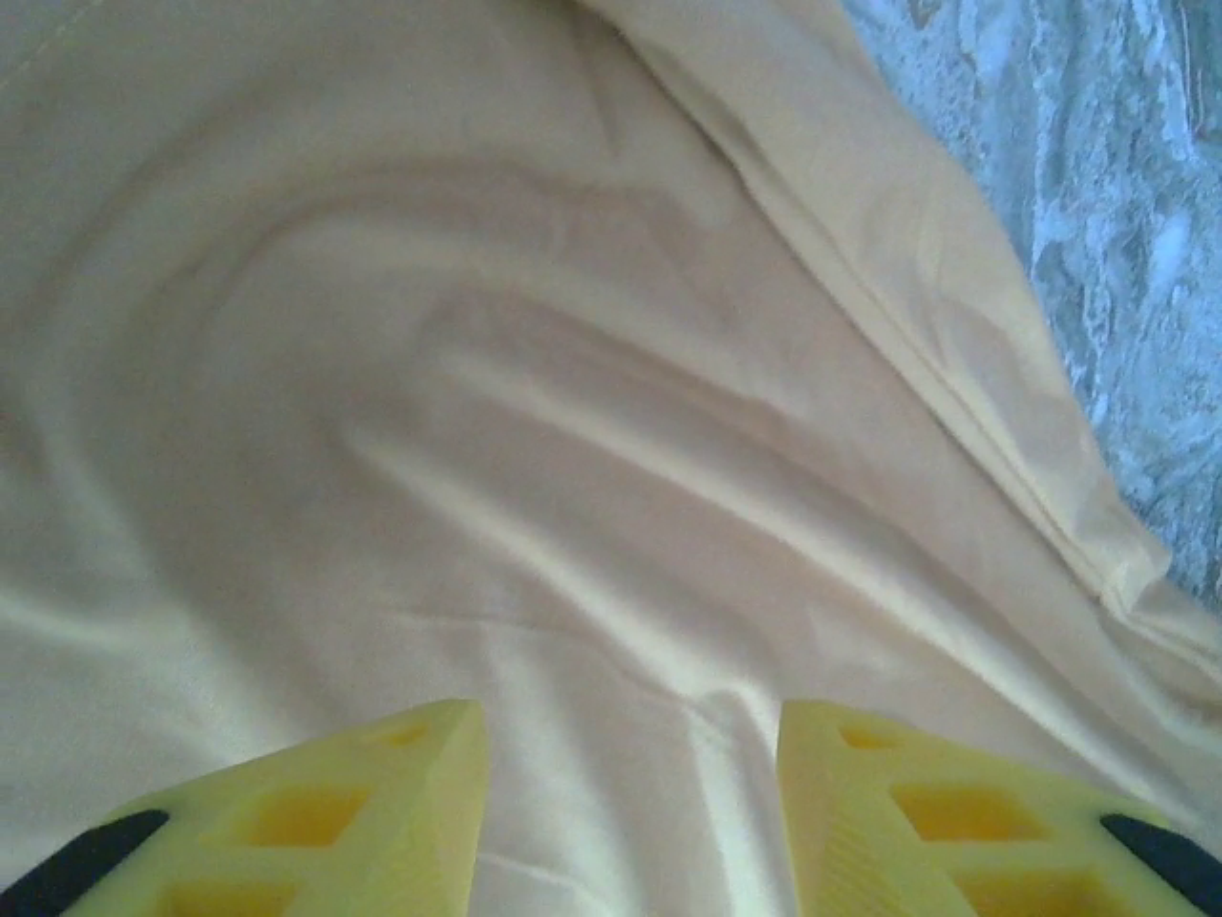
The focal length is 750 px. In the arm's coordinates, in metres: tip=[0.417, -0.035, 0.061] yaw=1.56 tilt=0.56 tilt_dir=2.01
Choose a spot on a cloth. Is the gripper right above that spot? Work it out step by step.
Cloth: pixel (566, 363)
Spot straight below the gripper: (509, 619)
Offset right in the image ≈ 0.012 m
Offset up in the image ≈ 0.043 m
Image right, in the arm's axes = (cos(yaw), sin(yaw)) = (cos(1.56), sin(1.56)) = (0.011, 1.000)
Image up, in the arm's axes = (-sin(yaw), cos(yaw)) = (-1.000, 0.011)
Move = offset right · image right + offset up · image up = 0.012 · (0.011, 1.000) + 0.043 · (-1.000, 0.011) = (-0.043, 0.012) m
Goal = tip + move = (0.417, -0.035) + (-0.043, 0.012) = (0.374, -0.023) m
Distance to move = √((-0.043)² + 0.012²) = 0.045 m
Lined up (within 0.02 m)? 0.045 ≥ 0.02, so no
